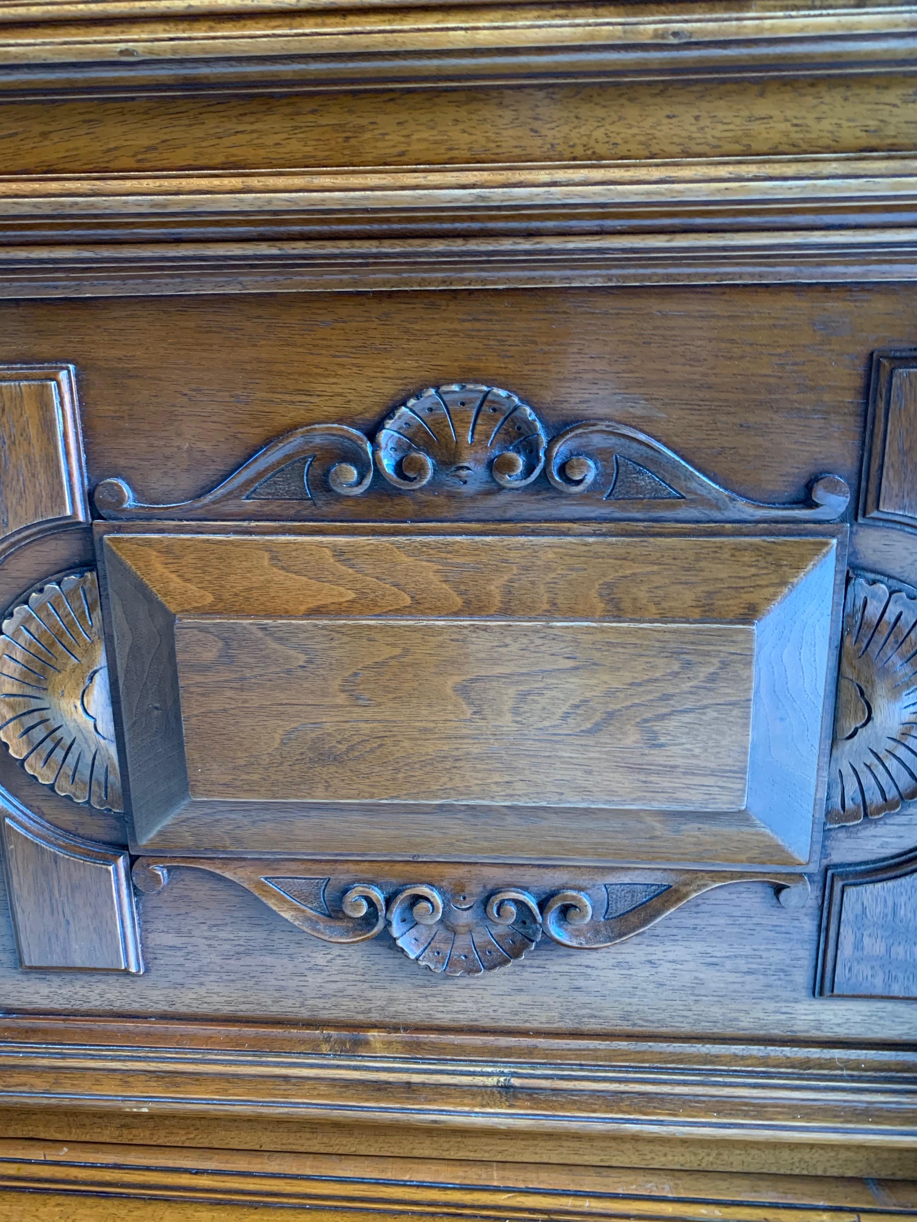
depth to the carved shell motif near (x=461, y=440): 68cm
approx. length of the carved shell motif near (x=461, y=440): 9cm
